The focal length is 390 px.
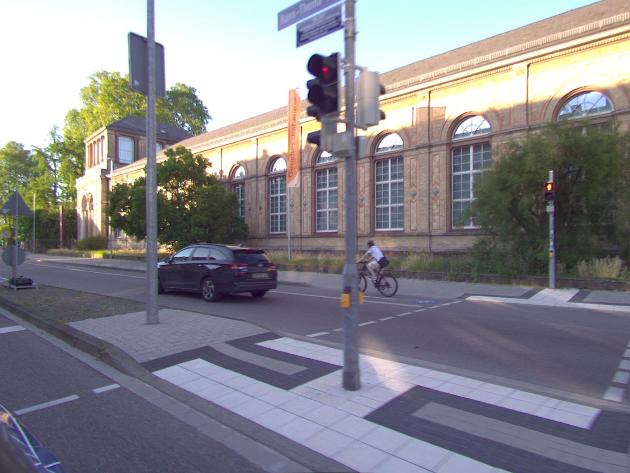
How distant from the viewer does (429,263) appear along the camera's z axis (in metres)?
15.1

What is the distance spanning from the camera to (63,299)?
9.54 m

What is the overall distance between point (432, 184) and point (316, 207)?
352 inches

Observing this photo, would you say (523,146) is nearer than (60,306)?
No

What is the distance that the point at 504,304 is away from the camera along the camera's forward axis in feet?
32.7

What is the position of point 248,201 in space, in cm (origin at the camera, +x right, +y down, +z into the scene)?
(-534, -275, 3180)

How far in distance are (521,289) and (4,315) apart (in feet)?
42.9

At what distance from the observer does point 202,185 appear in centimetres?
3083

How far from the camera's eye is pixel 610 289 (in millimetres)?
10903

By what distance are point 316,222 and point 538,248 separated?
52.5 ft

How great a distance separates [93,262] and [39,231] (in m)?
35.2

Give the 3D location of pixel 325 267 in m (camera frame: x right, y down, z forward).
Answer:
(0.47, 1.39, 18.11)

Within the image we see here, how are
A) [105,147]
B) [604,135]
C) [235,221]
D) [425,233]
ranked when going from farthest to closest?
[105,147] → [235,221] → [425,233] → [604,135]

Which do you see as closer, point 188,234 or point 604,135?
point 604,135

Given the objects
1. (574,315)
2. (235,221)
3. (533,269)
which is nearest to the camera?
(574,315)

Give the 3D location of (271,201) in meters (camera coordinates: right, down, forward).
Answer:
(-3.35, -2.65, 30.69)

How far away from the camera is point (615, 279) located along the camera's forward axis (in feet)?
35.9

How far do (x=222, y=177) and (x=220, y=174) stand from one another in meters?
0.40

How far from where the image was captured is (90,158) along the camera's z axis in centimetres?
5923

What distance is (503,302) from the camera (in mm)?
10311

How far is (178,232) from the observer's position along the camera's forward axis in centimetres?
2782

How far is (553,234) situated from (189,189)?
3011 centimetres

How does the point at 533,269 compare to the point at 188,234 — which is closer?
the point at 533,269
